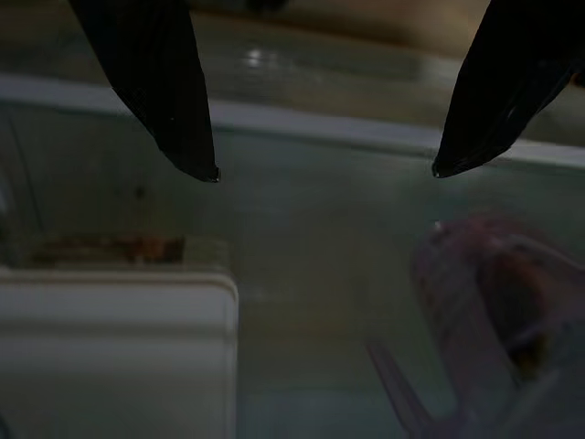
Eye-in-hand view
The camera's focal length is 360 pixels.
[request] Pick the farther one: pixel (223, 307) or pixel (196, 123). Answer in a sentence.
[reply] It's pixel (223, 307).
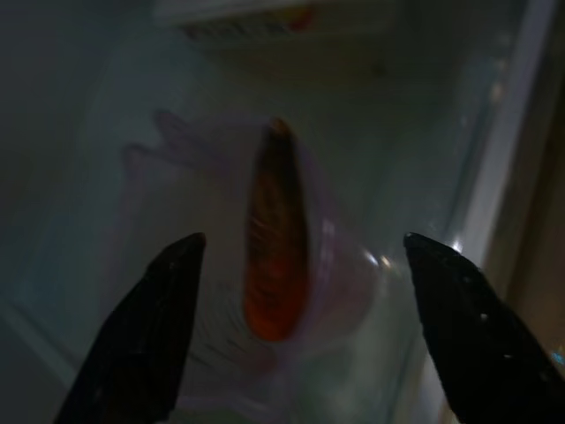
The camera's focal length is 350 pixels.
[request] Pick the farther one: pixel (192, 239) or pixel (460, 342). Answer in a sentence.
[reply] It's pixel (192, 239).
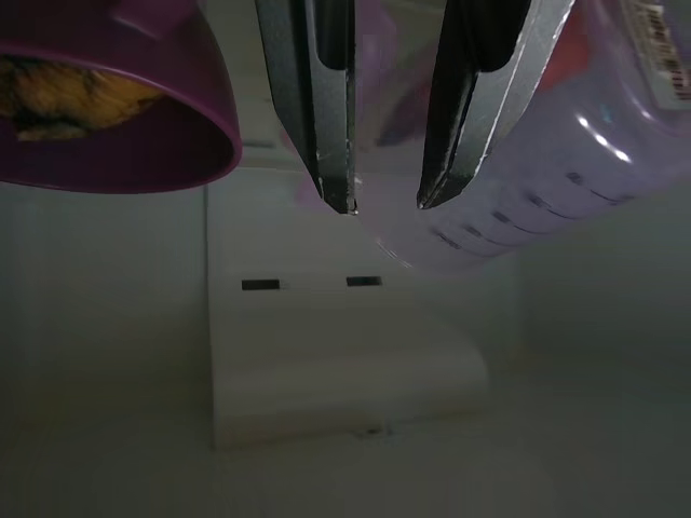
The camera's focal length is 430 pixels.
[request] Pick the farther one: pixel (326, 59) or pixel (326, 182). Answer in a sentence.
[reply] It's pixel (326, 182).
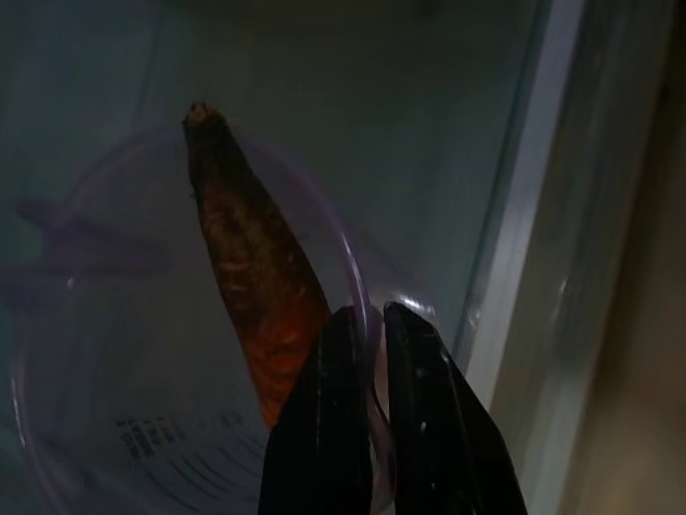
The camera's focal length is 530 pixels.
[request] Pick the farther one: pixel (352, 292) or pixel (83, 210). Answer in a sentence.
[reply] It's pixel (83, 210).
